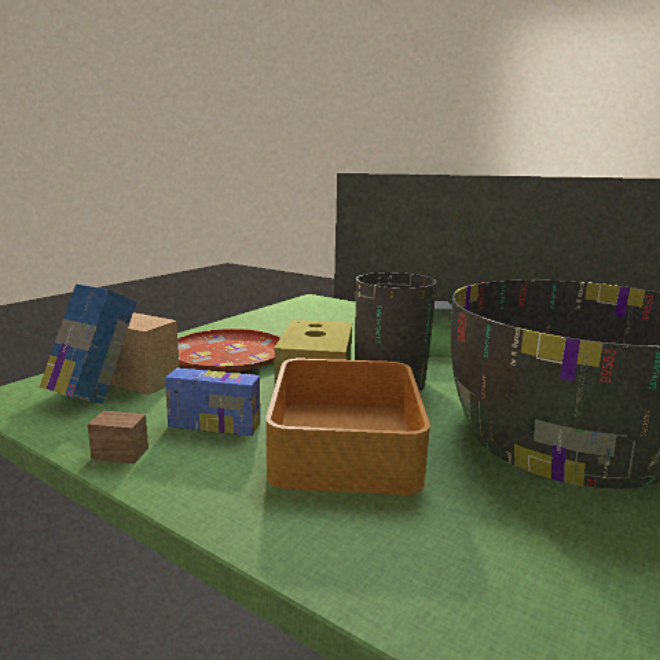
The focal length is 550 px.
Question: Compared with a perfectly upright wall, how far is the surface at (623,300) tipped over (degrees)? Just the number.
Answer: 1

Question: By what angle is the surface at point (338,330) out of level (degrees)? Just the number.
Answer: 0

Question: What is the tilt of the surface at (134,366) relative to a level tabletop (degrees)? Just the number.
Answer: 90

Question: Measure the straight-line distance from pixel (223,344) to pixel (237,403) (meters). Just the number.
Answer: 0.30

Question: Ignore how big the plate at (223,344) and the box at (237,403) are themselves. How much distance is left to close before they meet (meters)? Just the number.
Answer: 0.11

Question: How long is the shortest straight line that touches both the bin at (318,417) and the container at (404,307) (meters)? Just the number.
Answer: 0.03

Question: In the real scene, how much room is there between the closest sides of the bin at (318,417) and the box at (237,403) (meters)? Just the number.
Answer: 0.02

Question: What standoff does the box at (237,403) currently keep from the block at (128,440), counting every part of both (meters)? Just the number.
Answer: 0.05

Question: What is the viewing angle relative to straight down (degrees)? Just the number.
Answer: 73

